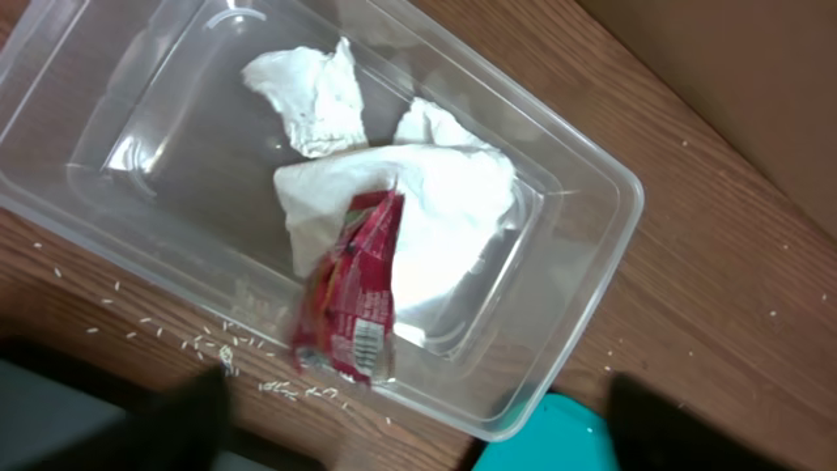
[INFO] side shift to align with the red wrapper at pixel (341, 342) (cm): left: 3.3
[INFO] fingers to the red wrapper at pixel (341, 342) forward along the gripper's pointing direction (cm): 7.3
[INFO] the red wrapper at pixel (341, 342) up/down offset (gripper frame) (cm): down: 4.9
